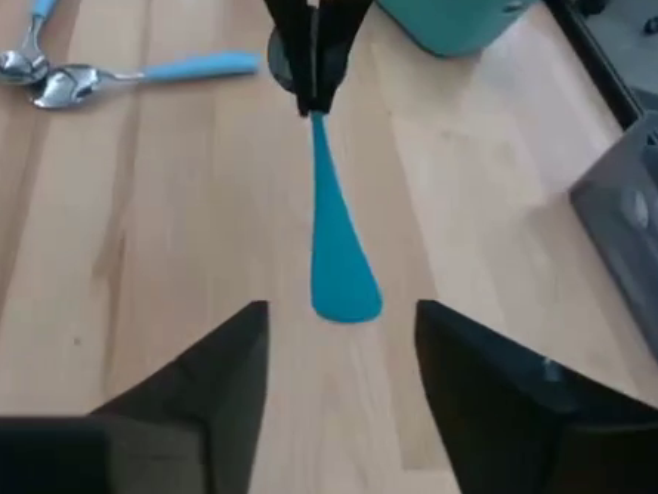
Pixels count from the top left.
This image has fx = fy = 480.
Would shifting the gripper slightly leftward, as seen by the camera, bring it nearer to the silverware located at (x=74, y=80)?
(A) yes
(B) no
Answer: A
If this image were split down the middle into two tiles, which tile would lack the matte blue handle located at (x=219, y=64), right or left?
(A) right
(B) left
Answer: A
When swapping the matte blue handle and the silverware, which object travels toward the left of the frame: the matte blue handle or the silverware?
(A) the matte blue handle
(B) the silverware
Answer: A
